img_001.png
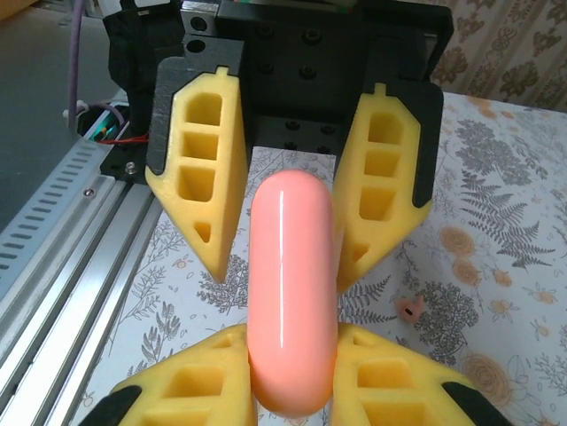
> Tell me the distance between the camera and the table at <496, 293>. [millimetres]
Somewhere near 344 millimeters.
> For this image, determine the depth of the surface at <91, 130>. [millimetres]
Its depth is about 431 millimeters.
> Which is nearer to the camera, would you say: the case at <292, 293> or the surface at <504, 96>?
Closer: the case at <292, 293>
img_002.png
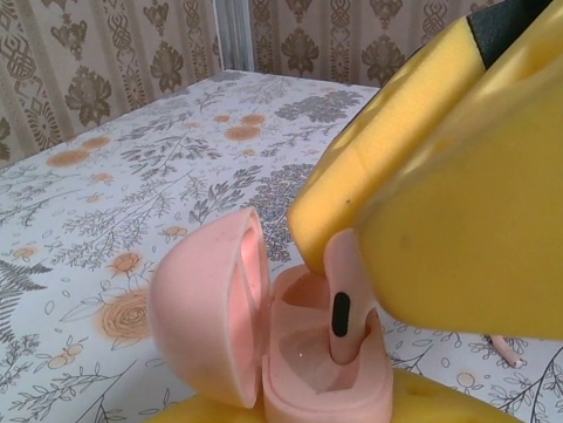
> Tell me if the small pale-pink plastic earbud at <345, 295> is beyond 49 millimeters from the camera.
Yes.
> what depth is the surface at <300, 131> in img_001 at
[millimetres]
Somewhere near 154 millimeters.
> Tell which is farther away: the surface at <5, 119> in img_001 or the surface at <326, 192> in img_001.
Probably the surface at <5, 119> in img_001.
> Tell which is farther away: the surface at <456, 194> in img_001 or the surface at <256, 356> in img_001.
I think the surface at <456, 194> in img_001.
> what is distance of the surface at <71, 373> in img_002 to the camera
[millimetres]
Estimated at 249 millimeters.
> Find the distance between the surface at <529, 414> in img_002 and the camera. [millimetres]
Depth: 205 millimeters.
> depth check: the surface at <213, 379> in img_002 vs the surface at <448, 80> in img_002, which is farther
The surface at <448, 80> in img_002 is farther.
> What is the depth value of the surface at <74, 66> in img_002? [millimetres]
I'd say 564 millimeters.
